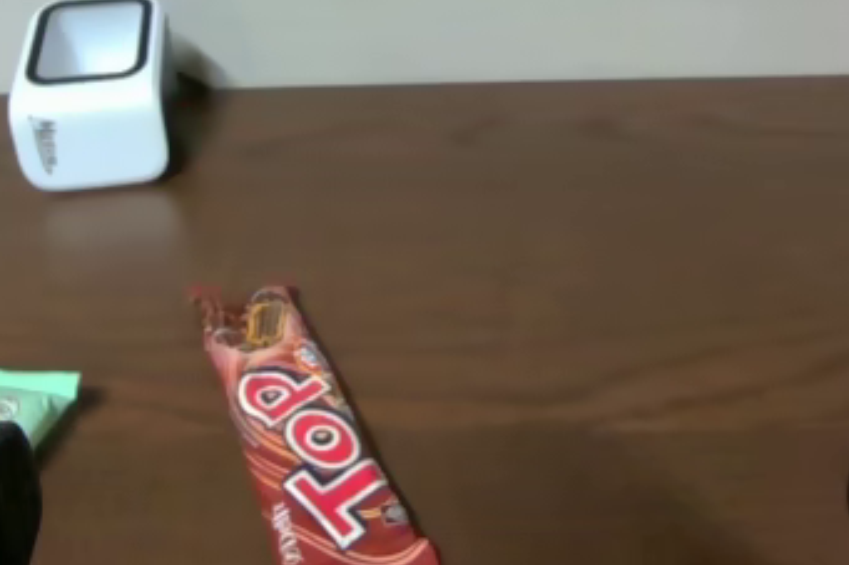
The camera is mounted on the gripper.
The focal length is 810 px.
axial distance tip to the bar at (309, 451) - 15.4 cm
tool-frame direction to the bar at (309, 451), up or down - Down
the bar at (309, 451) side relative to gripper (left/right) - Left
